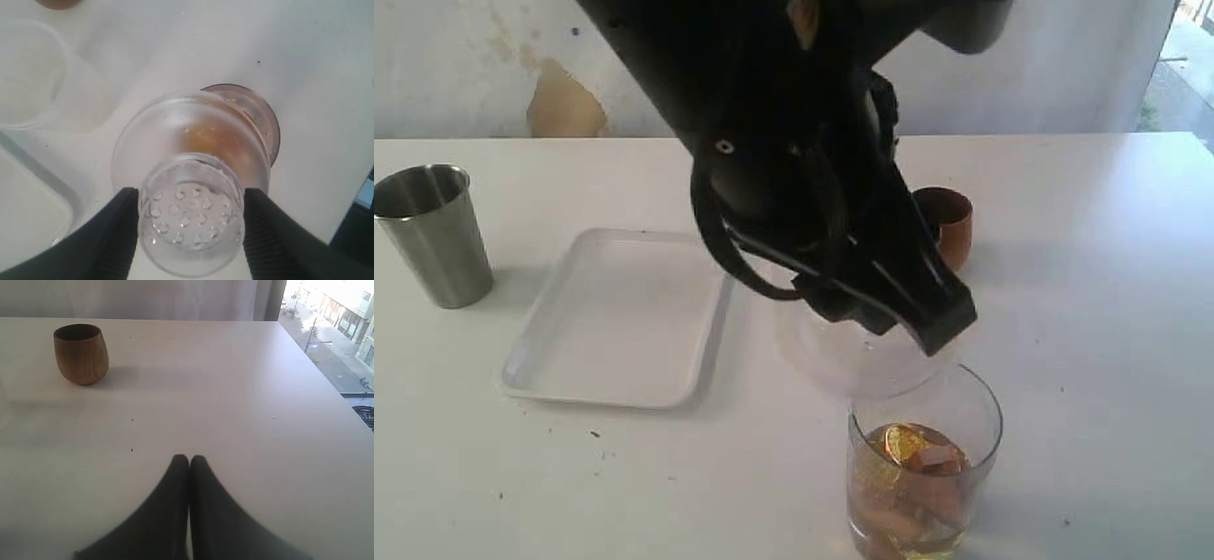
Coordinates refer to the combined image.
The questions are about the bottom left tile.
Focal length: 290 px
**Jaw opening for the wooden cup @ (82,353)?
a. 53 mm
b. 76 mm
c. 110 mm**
b

